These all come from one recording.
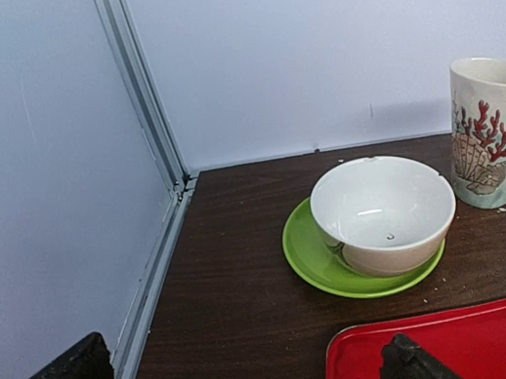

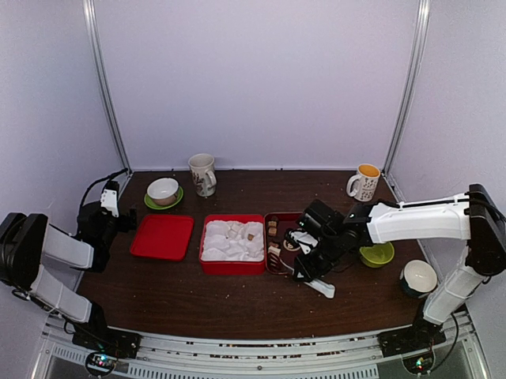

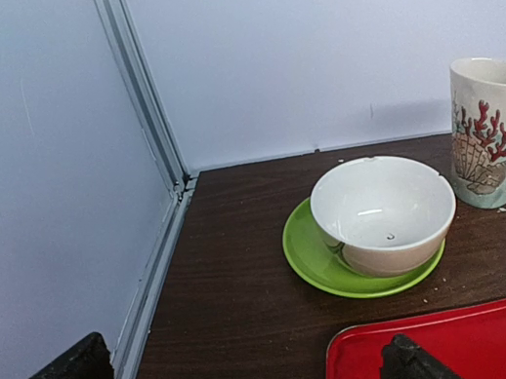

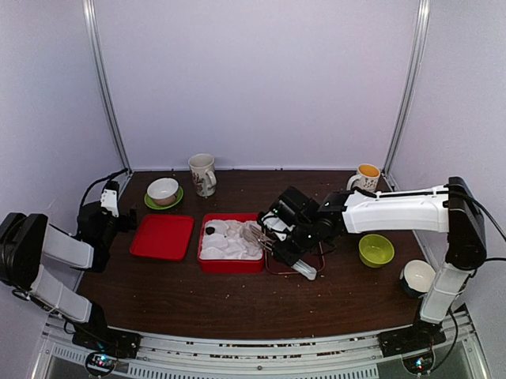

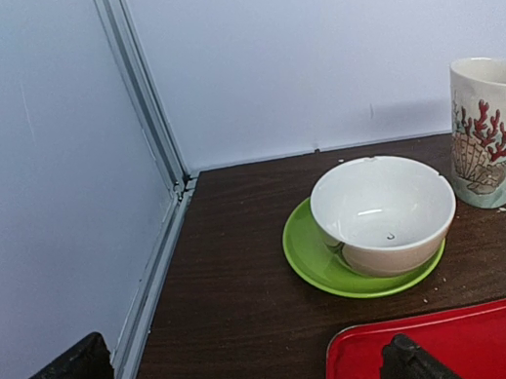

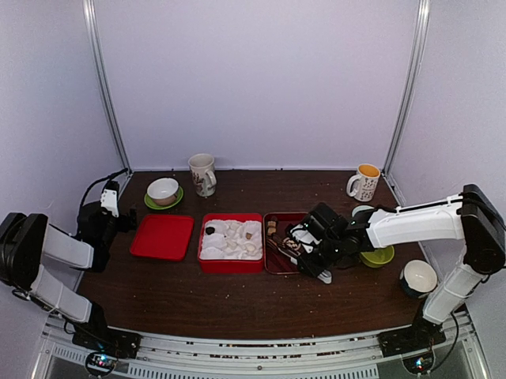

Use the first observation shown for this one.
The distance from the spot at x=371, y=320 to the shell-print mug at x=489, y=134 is 19.3 centimetres.
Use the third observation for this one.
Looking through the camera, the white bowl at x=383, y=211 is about 29.1 centimetres away.
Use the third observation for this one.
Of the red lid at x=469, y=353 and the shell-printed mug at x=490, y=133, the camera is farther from the shell-printed mug.
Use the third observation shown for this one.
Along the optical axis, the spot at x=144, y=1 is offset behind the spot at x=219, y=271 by 6.4 centimetres.
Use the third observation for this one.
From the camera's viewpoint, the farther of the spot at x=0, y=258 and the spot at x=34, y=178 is the spot at x=34, y=178.
